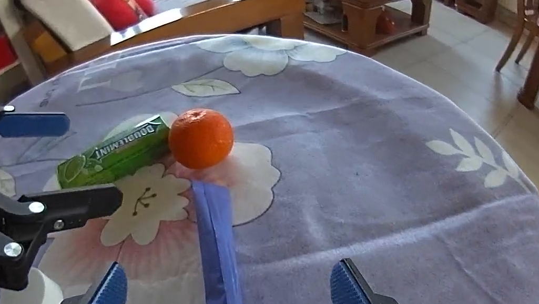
**Question:** Tell me how wide the orange is. Say it as you would aloud.
**Answer:** four centimetres

